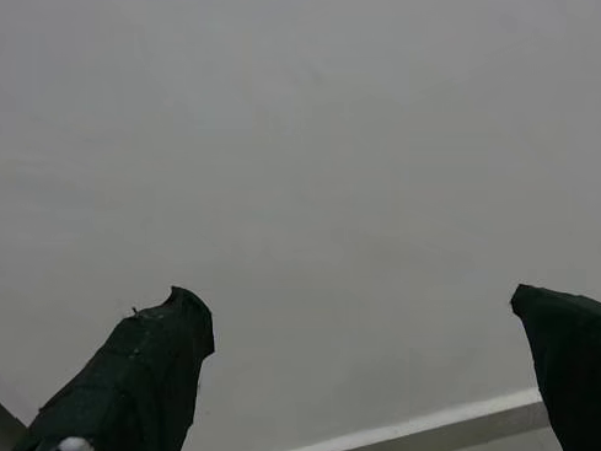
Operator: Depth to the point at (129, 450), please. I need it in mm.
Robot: 67 millimetres
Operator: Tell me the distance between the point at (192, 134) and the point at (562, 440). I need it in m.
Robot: 0.422 metres
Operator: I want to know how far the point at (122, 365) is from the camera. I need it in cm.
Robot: 7.1 centimetres
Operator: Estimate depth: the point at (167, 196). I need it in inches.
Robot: 19.6 inches
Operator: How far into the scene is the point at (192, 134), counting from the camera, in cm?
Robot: 46.2 centimetres
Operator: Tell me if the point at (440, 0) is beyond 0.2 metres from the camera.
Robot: yes
